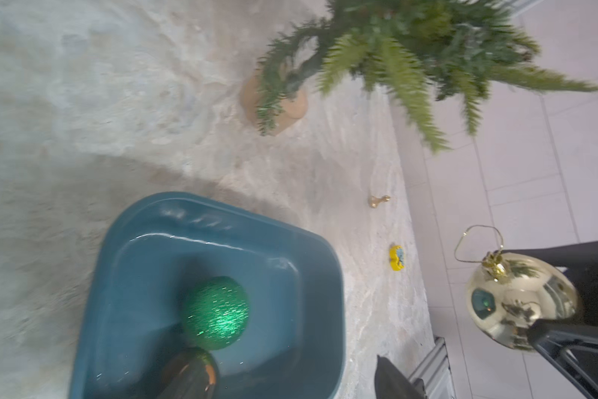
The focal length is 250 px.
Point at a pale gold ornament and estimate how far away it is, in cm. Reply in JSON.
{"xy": [519, 299], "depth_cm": 16.4}
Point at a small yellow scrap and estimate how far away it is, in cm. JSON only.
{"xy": [397, 257], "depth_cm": 53.9}
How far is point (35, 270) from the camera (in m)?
0.167
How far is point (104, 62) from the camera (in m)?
0.218
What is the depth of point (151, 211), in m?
0.179
